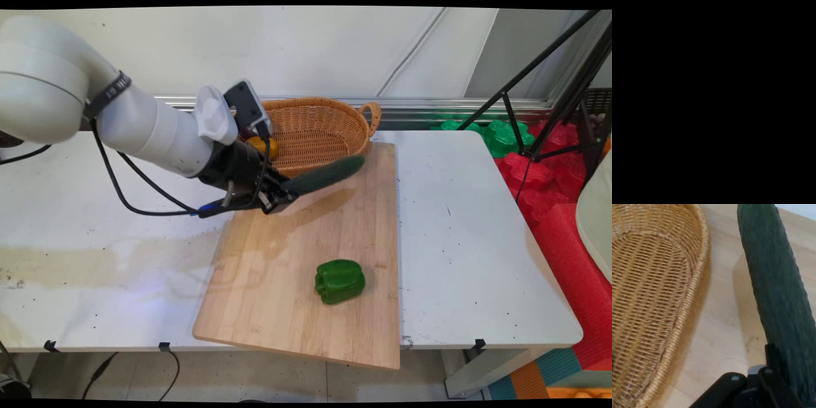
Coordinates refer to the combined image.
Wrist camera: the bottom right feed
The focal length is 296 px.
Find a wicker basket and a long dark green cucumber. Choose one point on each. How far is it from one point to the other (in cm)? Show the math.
Wicker basket: at (642, 281), depth ≈ 41.4 cm
Long dark green cucumber: at (779, 295), depth ≈ 18.0 cm
Gap across the image ≈ 16.6 cm
Depth gap = 41.4 - 18.0 = 23.4 cm
Straight-line distance = sqrt(gap across the image^2 + depth gap^2) = sqrt(16.6^2 + 23.4^2) = 28.7 cm
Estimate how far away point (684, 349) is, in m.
0.368
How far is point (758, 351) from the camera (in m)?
0.351
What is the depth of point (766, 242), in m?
0.196
